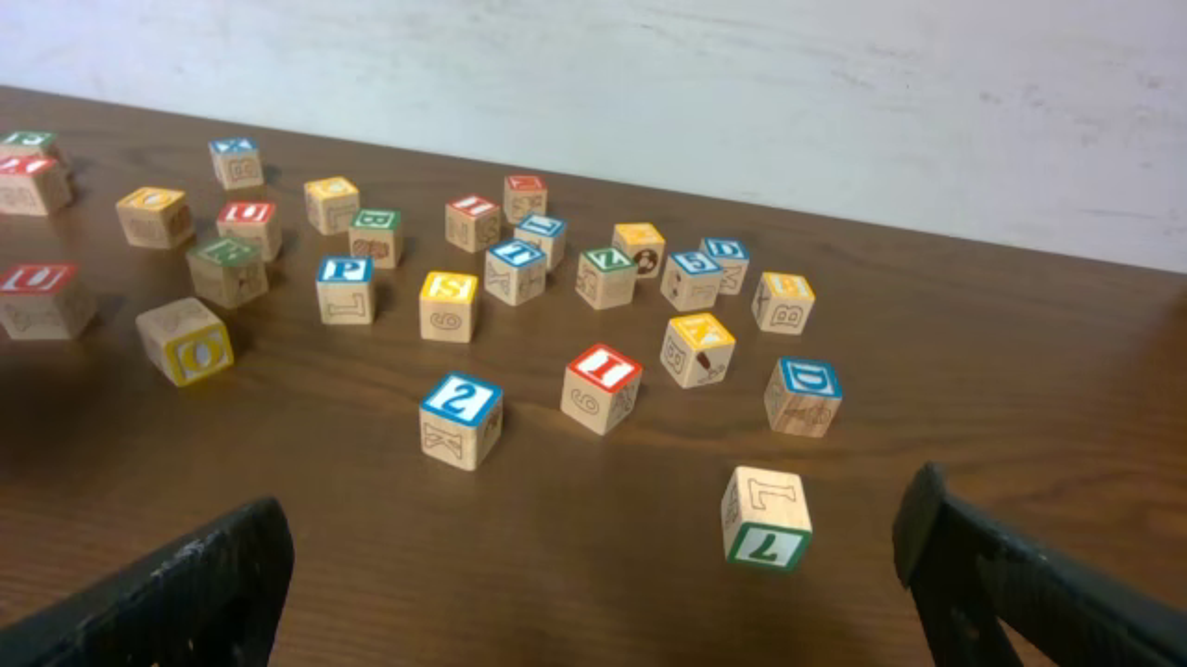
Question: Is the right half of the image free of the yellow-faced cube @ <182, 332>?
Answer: yes

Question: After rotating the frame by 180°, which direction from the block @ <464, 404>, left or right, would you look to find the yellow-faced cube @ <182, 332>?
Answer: right

